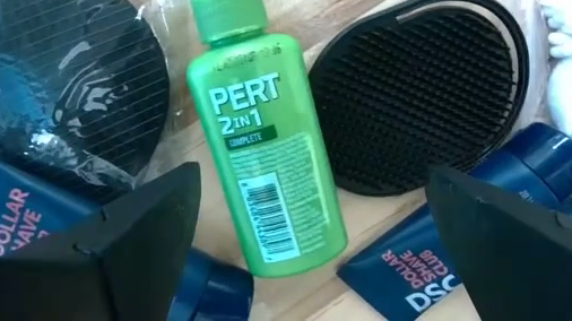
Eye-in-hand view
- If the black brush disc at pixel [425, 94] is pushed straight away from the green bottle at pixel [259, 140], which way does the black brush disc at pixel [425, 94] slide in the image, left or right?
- right
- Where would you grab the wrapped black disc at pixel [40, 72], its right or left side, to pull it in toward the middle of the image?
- right
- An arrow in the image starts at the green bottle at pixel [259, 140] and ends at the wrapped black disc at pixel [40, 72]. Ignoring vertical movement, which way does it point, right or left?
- left
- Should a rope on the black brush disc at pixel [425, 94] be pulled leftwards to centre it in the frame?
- yes
